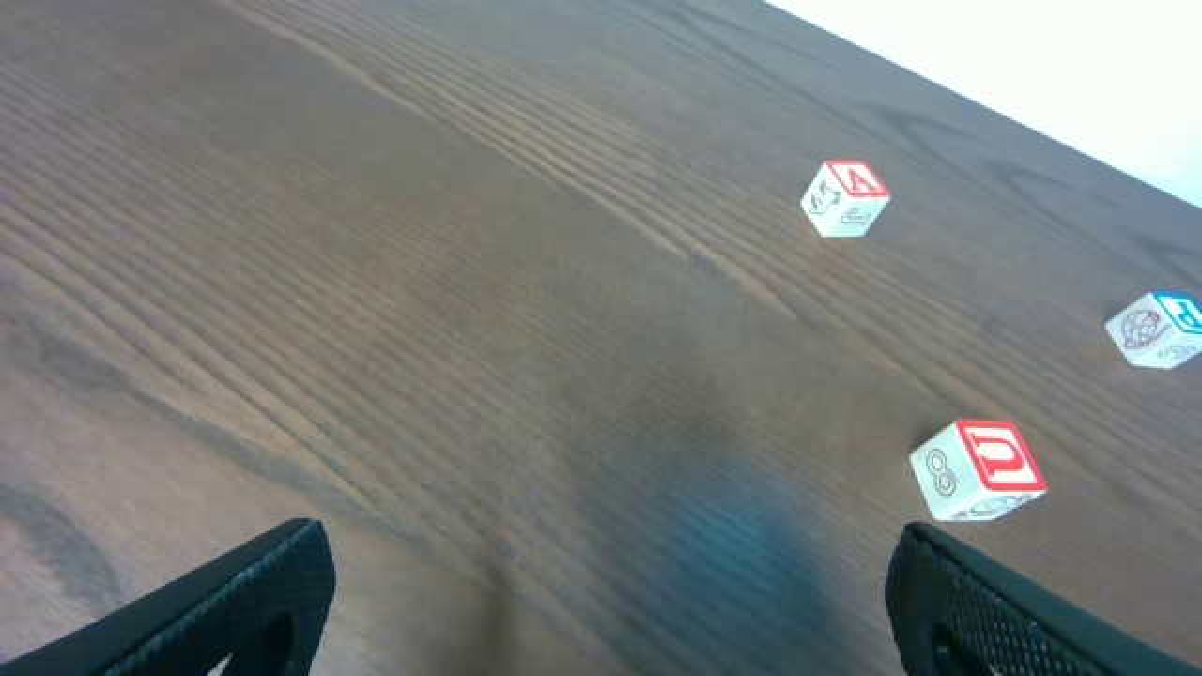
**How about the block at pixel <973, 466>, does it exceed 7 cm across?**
no

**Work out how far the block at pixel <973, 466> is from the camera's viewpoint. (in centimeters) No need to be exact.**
23

